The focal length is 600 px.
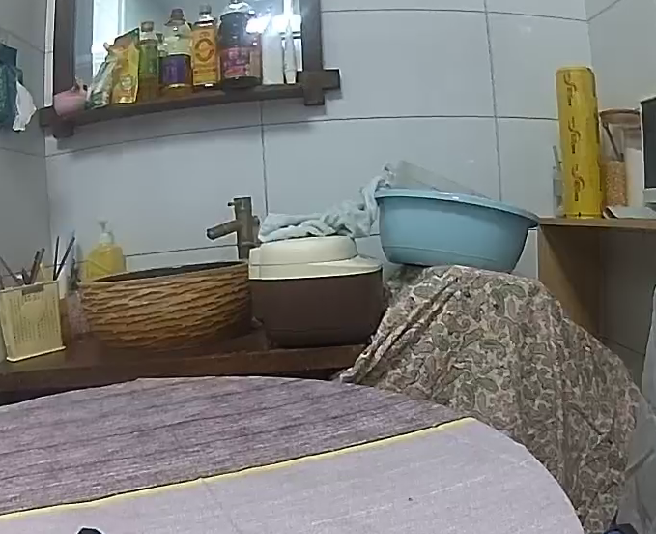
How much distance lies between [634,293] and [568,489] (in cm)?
52.6

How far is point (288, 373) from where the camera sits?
1042 millimetres

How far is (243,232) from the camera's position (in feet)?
4.58

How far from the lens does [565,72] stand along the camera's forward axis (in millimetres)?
1271

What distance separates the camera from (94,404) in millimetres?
740

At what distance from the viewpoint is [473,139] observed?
1477 millimetres

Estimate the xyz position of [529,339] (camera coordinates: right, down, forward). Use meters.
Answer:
(0.365, 0.124, 1.028)

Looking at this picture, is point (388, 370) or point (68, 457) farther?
point (388, 370)

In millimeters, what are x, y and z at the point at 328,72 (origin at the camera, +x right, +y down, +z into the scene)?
(-4, -482, 1417)

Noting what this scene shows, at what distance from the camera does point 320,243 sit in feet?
3.39

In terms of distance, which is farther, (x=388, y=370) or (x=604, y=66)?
(x=604, y=66)

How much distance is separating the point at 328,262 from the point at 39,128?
946mm

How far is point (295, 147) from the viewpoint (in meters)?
1.48

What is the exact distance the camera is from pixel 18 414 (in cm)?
70.4

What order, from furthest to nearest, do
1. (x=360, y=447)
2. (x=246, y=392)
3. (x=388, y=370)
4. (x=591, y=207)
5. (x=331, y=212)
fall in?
(x=591, y=207) → (x=331, y=212) → (x=388, y=370) → (x=246, y=392) → (x=360, y=447)

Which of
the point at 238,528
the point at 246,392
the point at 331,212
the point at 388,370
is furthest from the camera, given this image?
the point at 331,212

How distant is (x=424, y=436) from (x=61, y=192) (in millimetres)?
1274

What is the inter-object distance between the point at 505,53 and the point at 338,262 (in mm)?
842

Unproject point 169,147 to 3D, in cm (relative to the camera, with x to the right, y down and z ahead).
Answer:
(-40.3, -31.3, 147.1)

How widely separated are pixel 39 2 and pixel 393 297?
1256 mm

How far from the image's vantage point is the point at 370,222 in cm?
117.1

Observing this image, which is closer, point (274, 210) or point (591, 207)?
point (591, 207)

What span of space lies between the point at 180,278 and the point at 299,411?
1.641 feet
